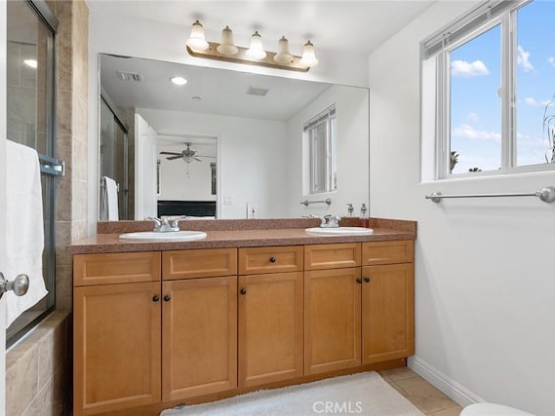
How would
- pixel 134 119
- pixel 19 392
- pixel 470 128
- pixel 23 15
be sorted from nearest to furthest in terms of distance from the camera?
pixel 19 392 < pixel 23 15 < pixel 470 128 < pixel 134 119

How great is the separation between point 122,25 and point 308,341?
2.24 metres

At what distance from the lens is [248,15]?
2011mm

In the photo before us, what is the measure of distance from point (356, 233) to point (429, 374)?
3.15 feet

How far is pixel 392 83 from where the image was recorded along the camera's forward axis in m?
2.27

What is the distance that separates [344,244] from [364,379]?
0.84m

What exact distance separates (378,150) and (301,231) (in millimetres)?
859

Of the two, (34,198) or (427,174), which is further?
(427,174)

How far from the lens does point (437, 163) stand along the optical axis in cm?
199

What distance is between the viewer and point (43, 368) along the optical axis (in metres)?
1.37

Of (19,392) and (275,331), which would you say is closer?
(19,392)

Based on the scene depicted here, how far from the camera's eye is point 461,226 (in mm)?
1721

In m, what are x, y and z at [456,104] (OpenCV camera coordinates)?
(1.08, -0.62, 1.91)

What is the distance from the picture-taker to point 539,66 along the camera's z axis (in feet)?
4.71

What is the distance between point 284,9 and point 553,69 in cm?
142

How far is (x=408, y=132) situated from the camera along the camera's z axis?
6.92 ft

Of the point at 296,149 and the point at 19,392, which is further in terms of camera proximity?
the point at 296,149

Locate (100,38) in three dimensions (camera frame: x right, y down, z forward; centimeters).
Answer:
(-109, -105, 201)

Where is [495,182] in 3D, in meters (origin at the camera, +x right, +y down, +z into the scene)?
(1.04, -0.12, 1.51)

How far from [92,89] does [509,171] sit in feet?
7.79

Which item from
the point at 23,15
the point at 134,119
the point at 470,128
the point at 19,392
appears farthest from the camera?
the point at 134,119

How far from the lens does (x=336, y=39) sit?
228 centimetres

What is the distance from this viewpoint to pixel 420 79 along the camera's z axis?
1998mm
